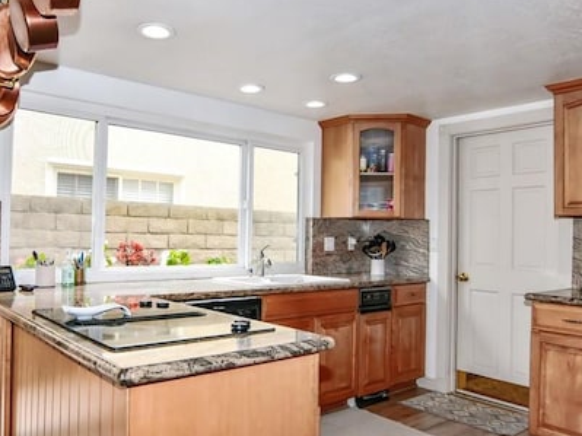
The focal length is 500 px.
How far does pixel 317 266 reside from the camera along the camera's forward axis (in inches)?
169

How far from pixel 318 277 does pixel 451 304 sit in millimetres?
1166

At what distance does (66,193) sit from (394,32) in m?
2.07

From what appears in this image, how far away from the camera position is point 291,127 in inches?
163

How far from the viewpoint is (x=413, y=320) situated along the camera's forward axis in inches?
161

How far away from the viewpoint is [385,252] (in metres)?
4.39

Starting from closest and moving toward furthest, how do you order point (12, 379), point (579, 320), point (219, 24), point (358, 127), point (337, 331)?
point (12, 379)
point (219, 24)
point (579, 320)
point (337, 331)
point (358, 127)

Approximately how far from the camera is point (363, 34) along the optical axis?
2.50 metres

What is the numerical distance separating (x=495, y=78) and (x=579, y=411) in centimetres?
196

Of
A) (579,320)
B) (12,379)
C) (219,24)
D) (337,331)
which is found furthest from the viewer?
(337,331)

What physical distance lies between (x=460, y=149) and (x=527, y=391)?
1933 mm

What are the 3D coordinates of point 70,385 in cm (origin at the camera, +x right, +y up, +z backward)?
(-58, -45, -125)

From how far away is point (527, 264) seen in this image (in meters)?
3.92

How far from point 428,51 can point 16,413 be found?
2.55m

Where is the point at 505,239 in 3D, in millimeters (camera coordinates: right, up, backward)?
(1618, -173, -4038)

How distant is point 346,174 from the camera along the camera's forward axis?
13.7 feet

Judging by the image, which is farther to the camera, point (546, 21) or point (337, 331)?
point (337, 331)

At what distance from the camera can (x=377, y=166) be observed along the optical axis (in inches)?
166

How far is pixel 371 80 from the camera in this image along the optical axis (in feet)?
10.6

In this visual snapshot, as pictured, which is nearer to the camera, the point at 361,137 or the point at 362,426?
the point at 362,426

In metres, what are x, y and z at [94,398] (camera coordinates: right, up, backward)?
(-0.47, -0.43, -1.14)

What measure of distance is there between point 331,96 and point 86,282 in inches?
81.8
